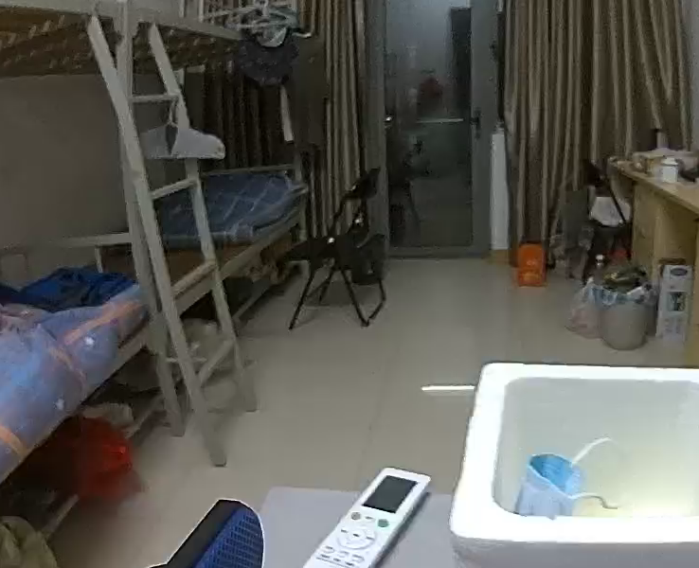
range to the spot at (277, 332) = 299.3 cm.
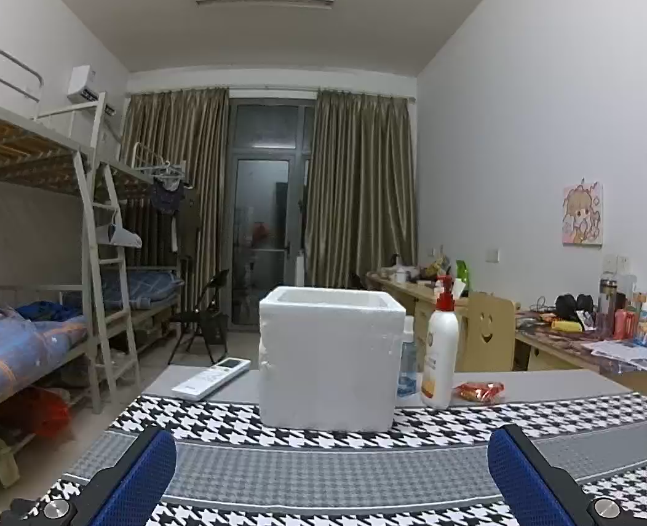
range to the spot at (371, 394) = 43.7 cm.
